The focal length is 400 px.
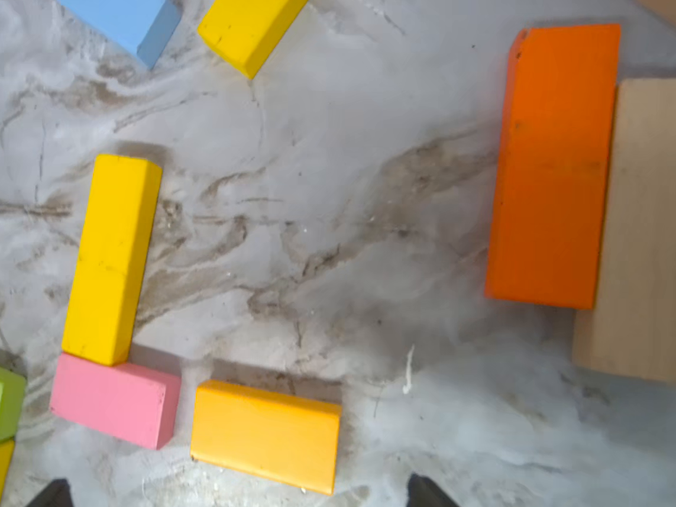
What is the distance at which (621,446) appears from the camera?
162 millimetres

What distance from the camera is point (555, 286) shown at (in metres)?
0.155

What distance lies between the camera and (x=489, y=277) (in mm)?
161

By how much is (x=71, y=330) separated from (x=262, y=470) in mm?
106

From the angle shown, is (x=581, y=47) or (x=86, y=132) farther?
(x=86, y=132)

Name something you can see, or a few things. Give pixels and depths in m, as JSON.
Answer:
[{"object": "yellow bar", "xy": [110, 258], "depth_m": 0.164}, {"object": "table", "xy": [297, 215], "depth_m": 0.176}, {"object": "pink block", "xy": [115, 400], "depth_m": 0.158}, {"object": "tan bar", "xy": [660, 227], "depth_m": 0.155}, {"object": "short orange block", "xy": [267, 436], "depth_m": 0.153}]

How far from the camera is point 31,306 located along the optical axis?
0.181 meters

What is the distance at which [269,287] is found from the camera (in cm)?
17.4

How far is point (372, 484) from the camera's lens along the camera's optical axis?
164mm

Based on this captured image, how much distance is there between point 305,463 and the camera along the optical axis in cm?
15.2

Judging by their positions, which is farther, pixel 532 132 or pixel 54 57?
pixel 54 57

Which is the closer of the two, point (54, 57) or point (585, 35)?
point (585, 35)

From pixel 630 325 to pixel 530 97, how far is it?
77 millimetres

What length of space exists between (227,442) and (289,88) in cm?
14.5

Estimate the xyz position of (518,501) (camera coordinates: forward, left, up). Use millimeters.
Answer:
(162, -63, -85)

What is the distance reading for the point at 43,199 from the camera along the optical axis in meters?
0.186

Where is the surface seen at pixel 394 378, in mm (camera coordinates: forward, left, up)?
(168, -20, -47)
